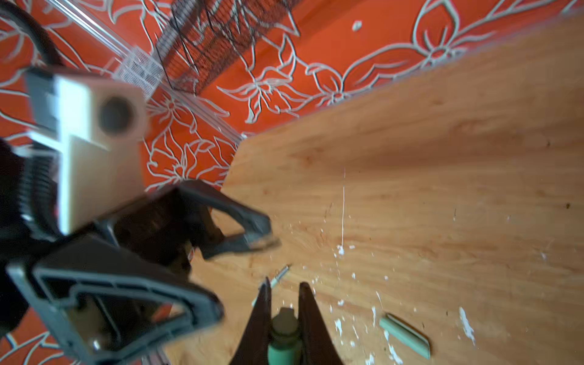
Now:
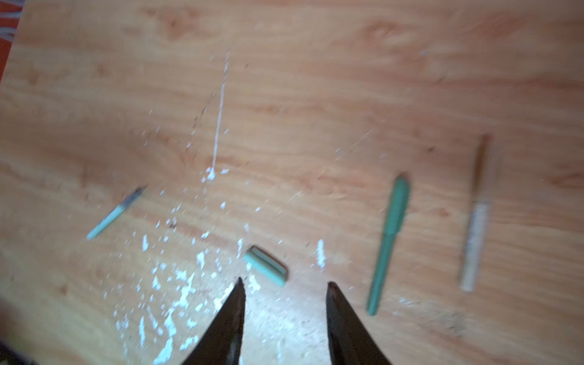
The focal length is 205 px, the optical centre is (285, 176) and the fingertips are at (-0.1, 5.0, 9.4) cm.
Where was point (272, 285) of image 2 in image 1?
[416, 358]
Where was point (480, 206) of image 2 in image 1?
out of view
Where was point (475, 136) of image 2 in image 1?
out of view
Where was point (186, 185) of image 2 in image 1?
[322, 260]
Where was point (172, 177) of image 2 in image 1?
[310, 255]
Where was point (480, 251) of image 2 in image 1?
out of view
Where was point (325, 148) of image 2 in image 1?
[440, 219]
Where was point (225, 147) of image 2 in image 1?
[350, 229]
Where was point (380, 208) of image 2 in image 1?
[526, 271]
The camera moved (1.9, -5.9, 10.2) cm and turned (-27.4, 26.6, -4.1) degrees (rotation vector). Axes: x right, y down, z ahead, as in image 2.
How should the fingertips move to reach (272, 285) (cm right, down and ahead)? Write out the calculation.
In image 1: (416, 358)
Lens distortion: small
With the camera's turn undone = (416, 358) rotated by (27.4, -26.6, 4.1) degrees = (286, 219)
Parallax in y = 219 - 285 = -66 px
Pixels from centre = 219 - 176 = 43 px
Depth = (focal length * move down - pixels from centre * move ahead) / parallax = (205 * (-5.9) - 43 * 10.2) / (-66) = (-1209.5 - 438.6) / (-66) = -1648.1 / (-66) = 25.0 cm
Right of the camera ~ -1.6 cm
Down from the camera ~ 12.4 cm
From the fingertips = (right, down, depth) - fingertips = (-1.6, 12.4, 25.0) - (-0.1, 5.0, 9.4) = (-1.5, 7.4, 15.6) cm
Between the fingers? no
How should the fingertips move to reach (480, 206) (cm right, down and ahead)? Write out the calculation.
In image 1: out of view, so can't triangulate
Depth by eye ~ 19.7 cm
Right of the camera ~ 18.9 cm
Down from the camera ~ 2.7 cm
From the fingertips = (right, down, depth) - fingertips = (18.9, 2.7, 19.7) - (-0.1, 5.0, 9.4) = (19.0, -2.3, 10.3) cm
Between the fingers? no
